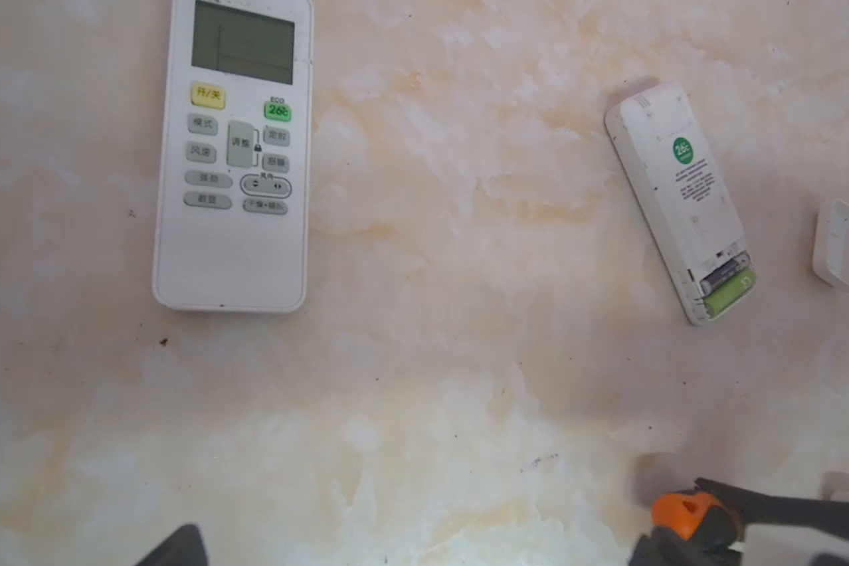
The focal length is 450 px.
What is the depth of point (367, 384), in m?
0.196
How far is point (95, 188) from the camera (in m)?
0.171
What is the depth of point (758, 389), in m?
0.275
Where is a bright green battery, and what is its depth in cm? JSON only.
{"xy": [731, 293], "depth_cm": 25.9}
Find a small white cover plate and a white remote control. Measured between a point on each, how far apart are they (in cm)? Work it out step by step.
Small white cover plate: pixel (834, 245), depth ~ 31.2 cm
White remote control: pixel (677, 188), depth ~ 24.9 cm
Gap across the image ~ 14.9 cm
Depth gap = 31.2 - 24.9 = 6.3 cm
Total distance = sqrt(gap across the image**2 + depth gap**2) = sqrt(14.9**2 + 6.3**2) = 16.2 cm
